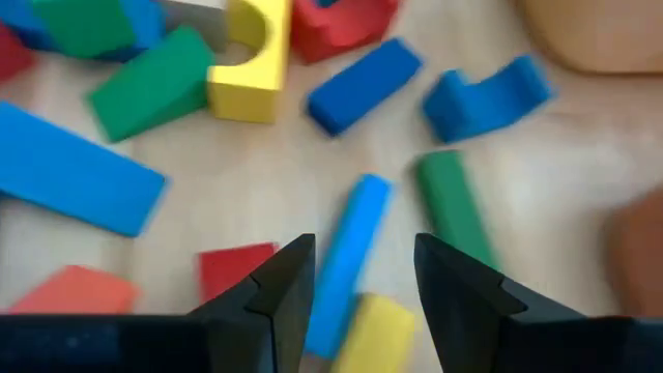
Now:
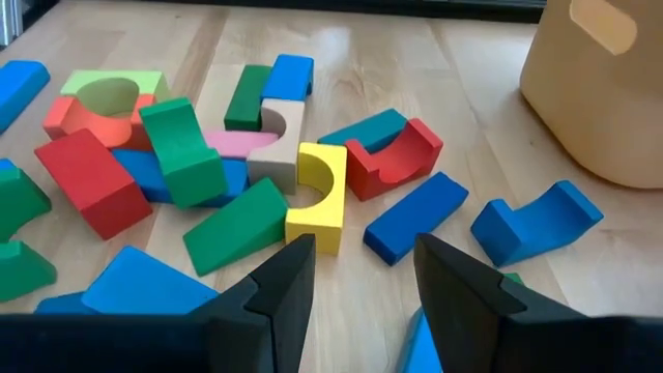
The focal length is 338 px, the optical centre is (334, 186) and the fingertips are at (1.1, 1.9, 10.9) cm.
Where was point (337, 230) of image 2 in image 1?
[271, 93]
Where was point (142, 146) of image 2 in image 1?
out of view
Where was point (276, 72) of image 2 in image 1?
out of view
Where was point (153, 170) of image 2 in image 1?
[23, 5]
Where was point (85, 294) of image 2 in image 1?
out of view
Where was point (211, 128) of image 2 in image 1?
out of view
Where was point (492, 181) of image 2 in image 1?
[450, 53]
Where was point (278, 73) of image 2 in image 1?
out of view
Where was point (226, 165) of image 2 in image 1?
[131, 5]
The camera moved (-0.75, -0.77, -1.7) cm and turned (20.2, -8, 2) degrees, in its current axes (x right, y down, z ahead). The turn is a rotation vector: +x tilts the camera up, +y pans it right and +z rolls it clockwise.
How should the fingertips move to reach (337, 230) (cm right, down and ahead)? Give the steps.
Match in image 1: (271, 93)
Lens distortion: small
Corrected for the turn = (271, 93) rotated by (-20.2, 8, -2) degrees = (320, 216)
Shift in x = 320 - 337 = -17 px
Pixels from centre = 320 - 334 = -14 px
Depth = (focal length * move right - pixels from centre * move ahead) / shift = (338 * (-0.75) - (-14) * (-1.7)) / (-17) = (-253.5 - 23.8) / (-17) = -277.3 / (-17) = 16.3 cm
Right of the camera = (x - centre x) * depth / focal length = (337 - 334) * 16.3 / 338 = 0.1 cm
Down from the camera = (y - centre y) * depth / focal length = (230 - 186) * 16.3 / 338 = 2.1 cm
Offset = (right, down, depth) - fingertips = (0.1, 2.1, 16.3) - (1.1, 1.9, 10.9) = (-1.0, 0.2, 5.4) cm
If I closed now, would that point be between the fingertips? no
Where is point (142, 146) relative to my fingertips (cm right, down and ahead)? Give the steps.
Match in image 1: out of view, so can't triangulate
Depth ≈ 22.0 cm
Right of the camera = (x - centre x) * depth / focal length = (142 - 334) * 22.0 / 338 = -12.5 cm
Down from the camera = (y - centre y) * depth / focal length = (146 - 186) * 22.0 / 338 = -2.6 cm
Offset = (right, down, depth) - fingertips = (-12.5, -2.6, 22.0) - (1.1, 1.9, 10.9) = (-13.6, -4.5, 11.1) cm
If I closed now, would that point be between the fingertips? no
